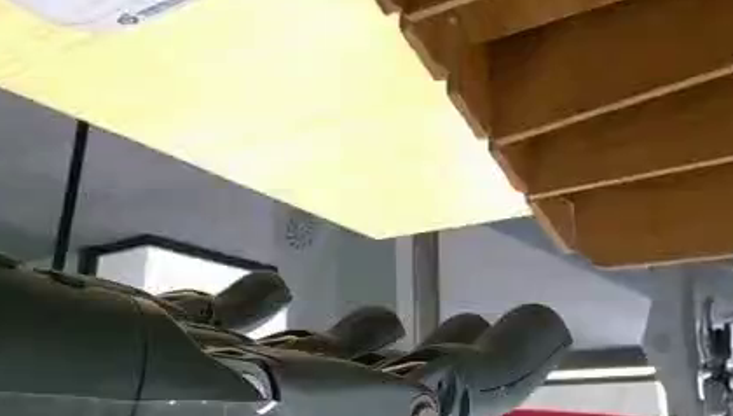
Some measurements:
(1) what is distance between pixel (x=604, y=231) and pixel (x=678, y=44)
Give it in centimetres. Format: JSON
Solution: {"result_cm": 7.7}
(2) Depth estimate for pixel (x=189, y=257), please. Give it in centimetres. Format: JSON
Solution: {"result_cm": 380.1}
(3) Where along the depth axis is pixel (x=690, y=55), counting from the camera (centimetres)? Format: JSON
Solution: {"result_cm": 19.3}
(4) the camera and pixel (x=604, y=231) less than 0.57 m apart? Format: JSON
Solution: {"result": true}
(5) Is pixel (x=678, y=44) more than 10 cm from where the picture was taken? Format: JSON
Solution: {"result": true}
